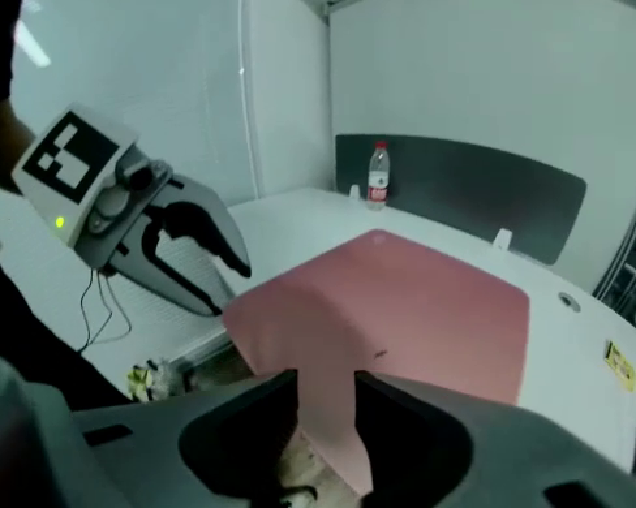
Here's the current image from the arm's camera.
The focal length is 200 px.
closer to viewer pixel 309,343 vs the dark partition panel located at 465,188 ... pixel 309,343
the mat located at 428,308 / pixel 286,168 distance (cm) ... 89
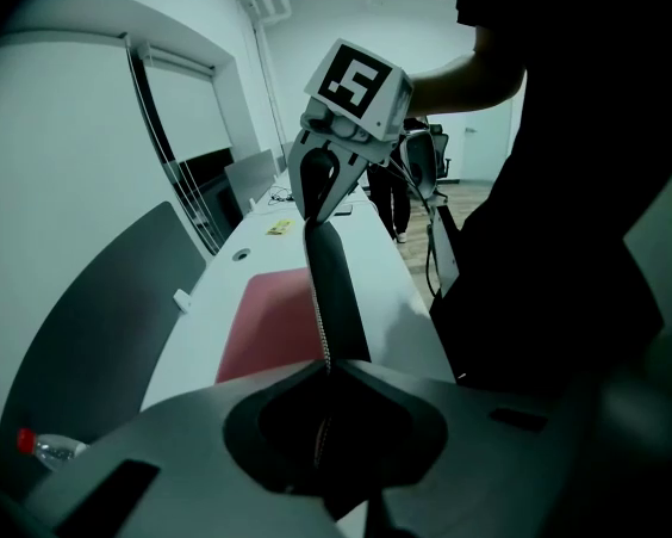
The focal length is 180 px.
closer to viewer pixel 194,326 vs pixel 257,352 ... pixel 257,352
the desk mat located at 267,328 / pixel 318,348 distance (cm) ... 12
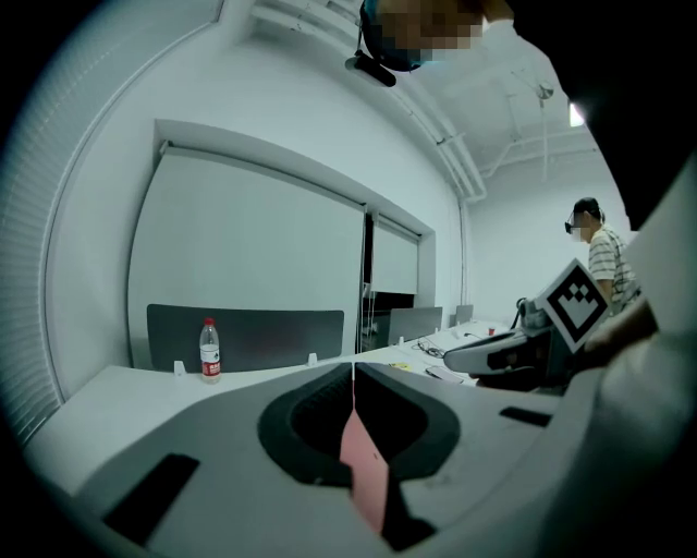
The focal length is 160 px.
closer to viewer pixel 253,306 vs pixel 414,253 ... pixel 253,306
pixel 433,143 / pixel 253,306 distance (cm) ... 227
